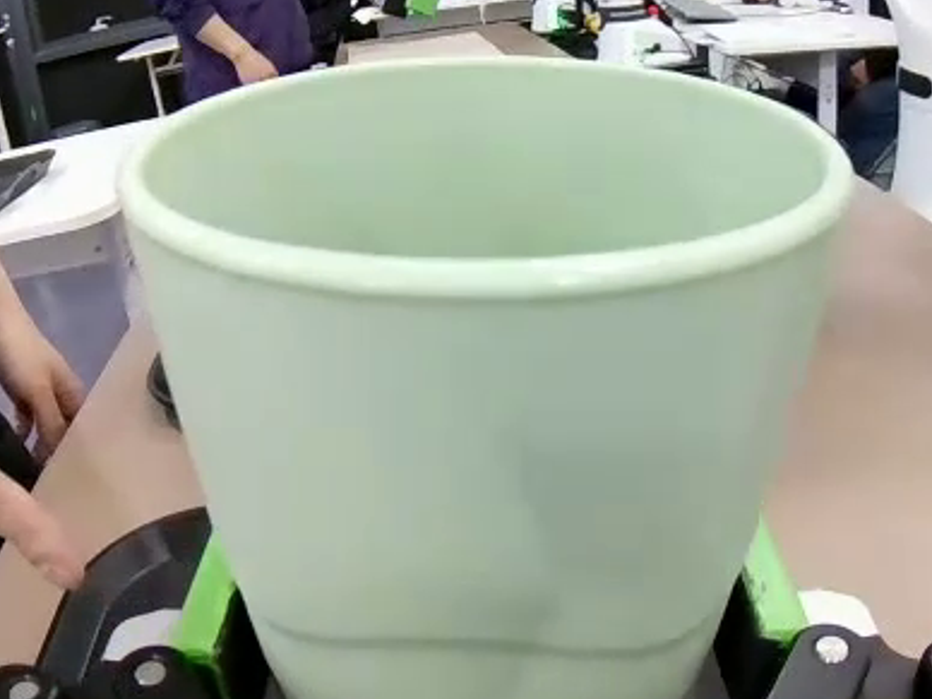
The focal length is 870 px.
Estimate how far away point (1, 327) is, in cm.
48.4
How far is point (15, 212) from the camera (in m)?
0.996
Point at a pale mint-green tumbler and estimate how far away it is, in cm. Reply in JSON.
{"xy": [486, 311], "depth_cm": 6.5}
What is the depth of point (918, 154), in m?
0.838
